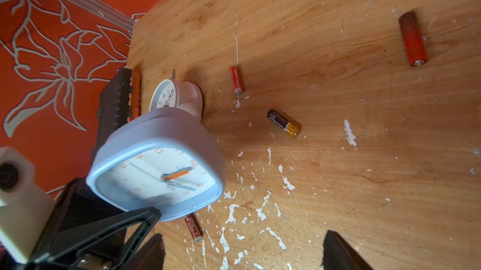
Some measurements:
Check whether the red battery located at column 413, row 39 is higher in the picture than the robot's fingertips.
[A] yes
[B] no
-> A
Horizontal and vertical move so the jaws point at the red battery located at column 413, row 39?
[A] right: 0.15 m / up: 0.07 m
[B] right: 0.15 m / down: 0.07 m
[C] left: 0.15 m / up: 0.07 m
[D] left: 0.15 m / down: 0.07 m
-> A
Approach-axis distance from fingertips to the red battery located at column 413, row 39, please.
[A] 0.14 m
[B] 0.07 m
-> A
